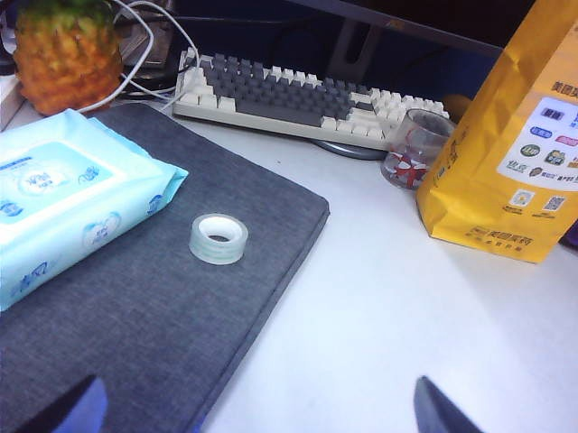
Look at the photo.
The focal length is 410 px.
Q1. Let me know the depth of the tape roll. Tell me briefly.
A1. The camera is 34.9 centimeters from the tape roll.

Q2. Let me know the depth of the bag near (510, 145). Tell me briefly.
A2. The camera is 40.4 centimeters from the bag.

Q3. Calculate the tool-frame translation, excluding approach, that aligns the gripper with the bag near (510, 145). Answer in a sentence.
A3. The gripper should go 21.6 centimeters to the right and 5.5 centimeters down.

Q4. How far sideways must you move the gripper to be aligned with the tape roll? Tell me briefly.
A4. Probably 6.0 centimeters to the left.

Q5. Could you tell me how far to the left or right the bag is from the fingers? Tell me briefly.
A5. 21.6 centimeters to the right, approximately.

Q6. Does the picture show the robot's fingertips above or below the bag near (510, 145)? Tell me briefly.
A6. In the picture, the robot's fingertips are below the bag near (510, 145).

